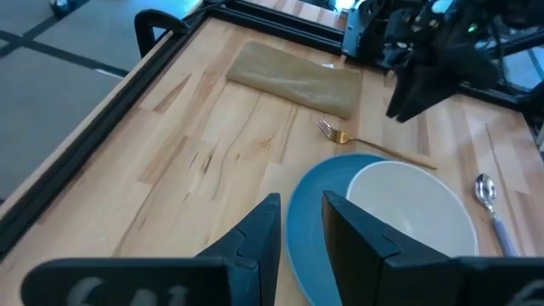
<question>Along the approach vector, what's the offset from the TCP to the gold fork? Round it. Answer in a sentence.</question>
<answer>To be level with the gold fork, the gripper must still advance 35 centimetres.</answer>
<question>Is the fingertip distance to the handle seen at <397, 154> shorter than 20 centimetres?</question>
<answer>No</answer>
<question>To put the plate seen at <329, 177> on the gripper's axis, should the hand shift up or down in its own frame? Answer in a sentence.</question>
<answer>In the gripper frame, the vertical direction toward the plate seen at <329, 177> is down.</answer>
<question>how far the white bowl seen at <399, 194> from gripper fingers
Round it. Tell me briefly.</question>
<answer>Distance from the fingertips to the white bowl: 28 centimetres.</answer>
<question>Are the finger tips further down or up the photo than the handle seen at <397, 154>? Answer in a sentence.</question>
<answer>In the photo, the finger tips appear further down.</answer>
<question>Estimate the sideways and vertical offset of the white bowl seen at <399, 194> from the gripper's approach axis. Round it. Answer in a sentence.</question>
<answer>In gripper coordinates, pointing the fingers straight at the white bowl seen at <399, 194> calls for a shift of 15 centimetres right and 11 centimetres down.</answer>
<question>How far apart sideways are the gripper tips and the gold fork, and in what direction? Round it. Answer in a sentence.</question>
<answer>The horizontal offset in the image from the tool tip to the gold fork is 9 centimetres right.</answer>
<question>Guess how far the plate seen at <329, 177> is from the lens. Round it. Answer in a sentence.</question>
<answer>The scene depth at the plate seen at <329, 177> is 39 centimetres.</answer>
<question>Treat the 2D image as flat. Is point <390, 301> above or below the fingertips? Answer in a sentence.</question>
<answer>Point <390, 301> appears below the fingertips in the 2D image.</answer>
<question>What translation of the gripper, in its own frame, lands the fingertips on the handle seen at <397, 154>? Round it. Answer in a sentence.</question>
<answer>The hand-frame displacement from the fingertips to the handle seen at <397, 154> is 19 centimetres right, 10 centimetres down and 34 centimetres forward.</answer>
